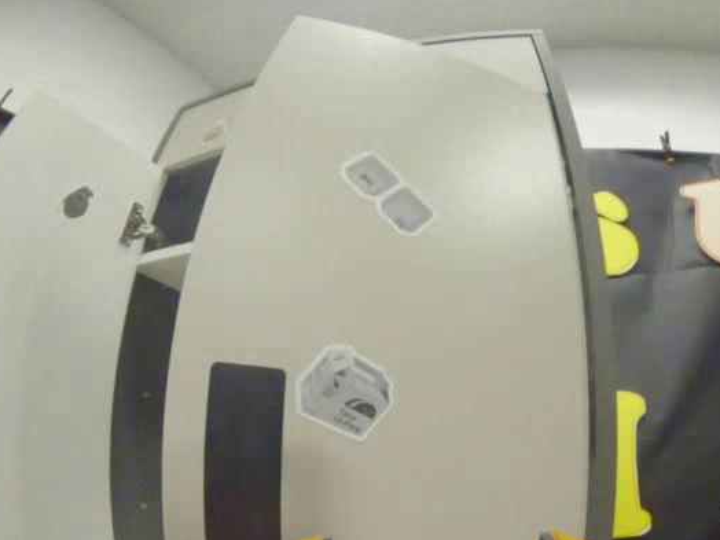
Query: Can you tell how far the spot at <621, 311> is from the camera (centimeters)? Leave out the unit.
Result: 73.6
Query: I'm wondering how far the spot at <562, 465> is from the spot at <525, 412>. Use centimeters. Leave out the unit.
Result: 4.6
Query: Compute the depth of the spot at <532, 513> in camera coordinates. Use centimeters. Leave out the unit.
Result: 20.7
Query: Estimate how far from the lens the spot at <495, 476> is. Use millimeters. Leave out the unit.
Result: 218
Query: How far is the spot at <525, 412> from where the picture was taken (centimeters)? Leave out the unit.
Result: 23.6
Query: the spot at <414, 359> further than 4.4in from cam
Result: yes
